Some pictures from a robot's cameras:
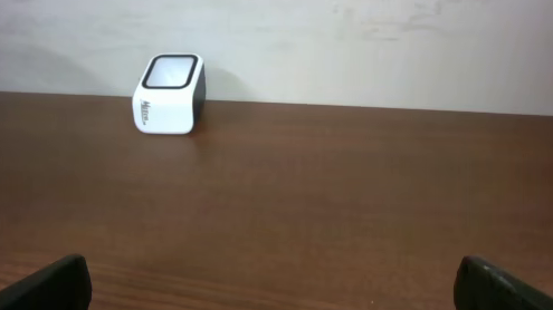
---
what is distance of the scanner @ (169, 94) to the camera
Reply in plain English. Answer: Along the camera's viewing axis, the scanner @ (169, 94) is 513mm out.
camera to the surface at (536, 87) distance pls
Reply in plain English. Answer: The surface at (536, 87) lies at roughly 563mm from the camera.
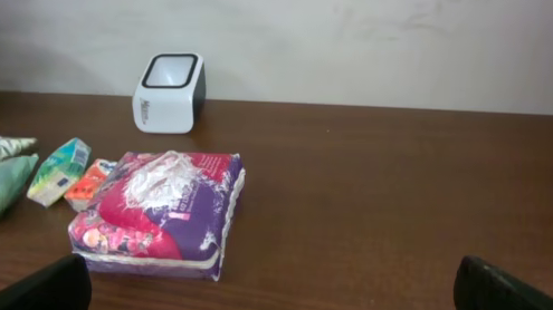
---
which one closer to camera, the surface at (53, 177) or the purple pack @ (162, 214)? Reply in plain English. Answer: Of the surface at (53, 177) and the purple pack @ (162, 214), the shallower in depth is the purple pack @ (162, 214).
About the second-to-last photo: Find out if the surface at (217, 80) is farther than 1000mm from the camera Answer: Nope
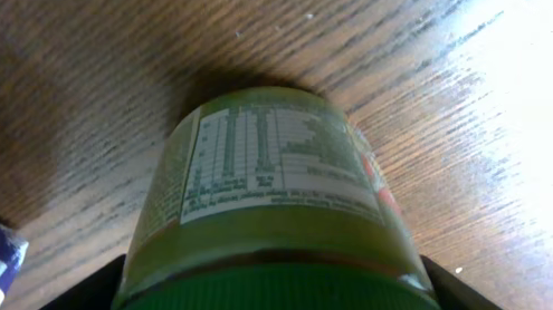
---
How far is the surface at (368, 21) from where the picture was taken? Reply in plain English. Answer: The distance between the camera and the surface at (368, 21) comes out to 94mm.
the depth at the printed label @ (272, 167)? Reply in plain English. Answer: The camera is separated from the printed label @ (272, 167) by 73mm.
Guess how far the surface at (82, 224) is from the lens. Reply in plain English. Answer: In camera coordinates, the surface at (82, 224) has a depth of 134mm.
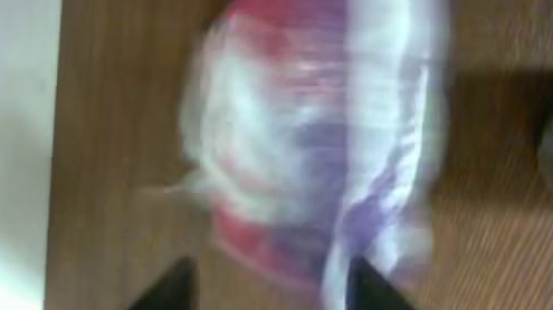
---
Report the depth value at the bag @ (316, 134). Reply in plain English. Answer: The bag @ (316, 134) sits 221mm from the camera.
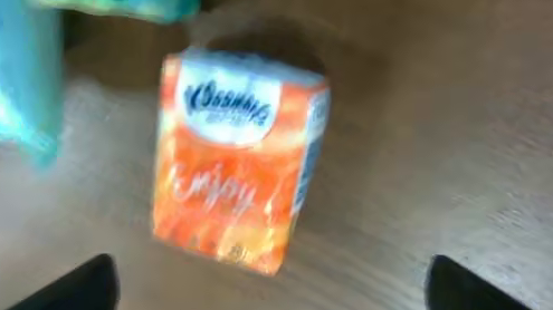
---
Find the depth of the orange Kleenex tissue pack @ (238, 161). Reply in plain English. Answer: The orange Kleenex tissue pack @ (238, 161) appears at a camera distance of 121mm.
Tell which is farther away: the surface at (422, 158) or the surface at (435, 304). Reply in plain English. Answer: Ranking the surface at (422, 158) and the surface at (435, 304) by depth, the farther comes out as the surface at (422, 158).
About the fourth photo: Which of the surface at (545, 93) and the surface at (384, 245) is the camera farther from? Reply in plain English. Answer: When the surface at (545, 93) and the surface at (384, 245) are compared by camera distance, the farther is the surface at (384, 245).
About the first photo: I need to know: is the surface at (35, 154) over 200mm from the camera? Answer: Yep
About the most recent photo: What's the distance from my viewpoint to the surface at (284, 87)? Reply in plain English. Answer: Seen from the camera, the surface at (284, 87) lies at a depth of 110mm.
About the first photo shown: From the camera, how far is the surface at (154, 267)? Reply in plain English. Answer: Measured from the camera, the surface at (154, 267) is 321mm away.
